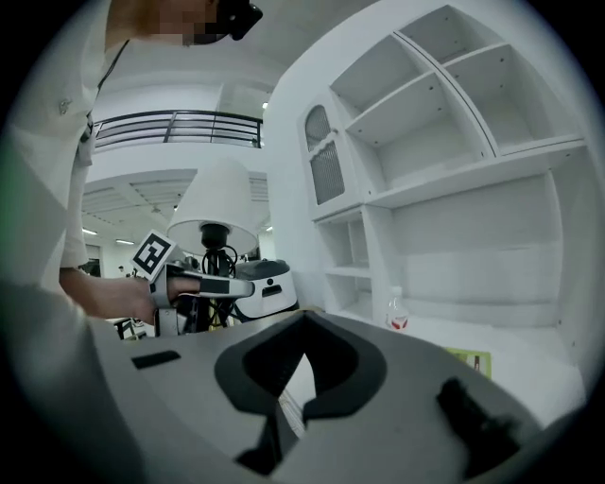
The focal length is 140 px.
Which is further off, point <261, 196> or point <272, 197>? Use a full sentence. Looking at point <261, 196> and point <272, 197>, the one further back is point <261, 196>.
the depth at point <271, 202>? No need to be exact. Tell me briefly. From the lens, point <271, 202> is about 1.9 meters away.
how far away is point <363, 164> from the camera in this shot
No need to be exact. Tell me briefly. The distance from the camera to point <363, 164> is 0.5 meters.
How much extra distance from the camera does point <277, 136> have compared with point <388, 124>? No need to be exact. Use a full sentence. Along the viewing axis, point <277, 136> lies beyond point <388, 124> by 1.2 meters.
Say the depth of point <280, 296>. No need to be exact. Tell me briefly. Judging by eye, point <280, 296> is 1.1 meters from the camera.
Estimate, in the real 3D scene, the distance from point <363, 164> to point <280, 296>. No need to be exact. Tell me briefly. Point <363, 164> and point <280, 296> sit about 1.1 meters from each other.
